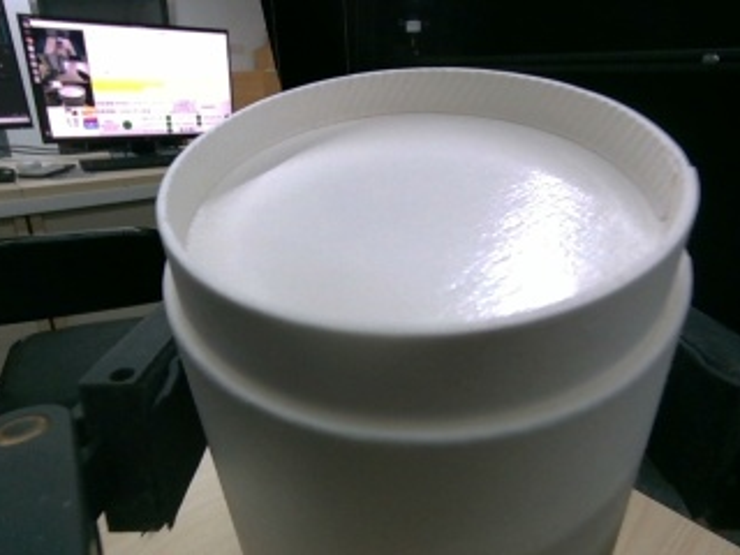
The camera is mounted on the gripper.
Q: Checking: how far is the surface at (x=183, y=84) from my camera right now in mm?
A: about 1728 millimeters
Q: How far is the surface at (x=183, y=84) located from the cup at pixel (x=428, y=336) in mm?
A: about 1927 millimeters
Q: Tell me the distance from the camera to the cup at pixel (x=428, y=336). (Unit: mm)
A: about 44 millimeters
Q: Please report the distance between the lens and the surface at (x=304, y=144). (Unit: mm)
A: about 94 millimeters
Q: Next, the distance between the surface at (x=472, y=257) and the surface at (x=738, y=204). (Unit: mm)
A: about 1143 millimeters
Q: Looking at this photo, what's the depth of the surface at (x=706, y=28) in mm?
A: about 913 millimeters
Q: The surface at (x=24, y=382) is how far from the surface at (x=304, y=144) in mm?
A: about 1174 millimeters
